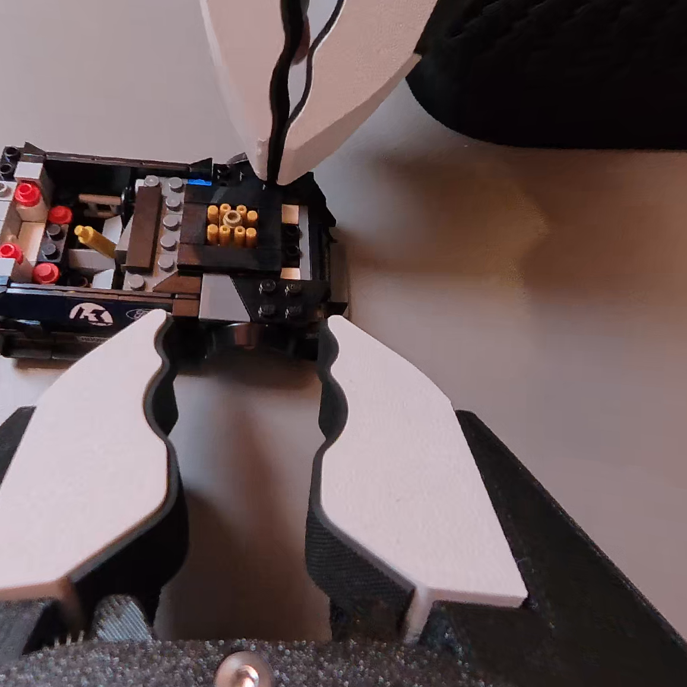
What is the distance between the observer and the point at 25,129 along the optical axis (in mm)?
182

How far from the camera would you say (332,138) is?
146 millimetres

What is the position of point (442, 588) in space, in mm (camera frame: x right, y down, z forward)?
(12, 32, 65)

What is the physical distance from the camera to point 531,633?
6.2 cm

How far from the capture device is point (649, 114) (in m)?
0.235

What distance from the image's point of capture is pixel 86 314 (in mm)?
133

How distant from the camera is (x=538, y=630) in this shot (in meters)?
0.063

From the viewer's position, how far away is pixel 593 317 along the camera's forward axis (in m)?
0.201

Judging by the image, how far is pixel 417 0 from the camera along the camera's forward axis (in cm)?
12.1

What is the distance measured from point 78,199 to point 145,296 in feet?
0.192

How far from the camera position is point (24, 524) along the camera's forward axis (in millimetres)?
60

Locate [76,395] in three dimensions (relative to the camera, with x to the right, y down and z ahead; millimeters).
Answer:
(-53, 10, 85)

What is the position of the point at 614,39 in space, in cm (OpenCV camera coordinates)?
(11.4, -13.5, 24.5)
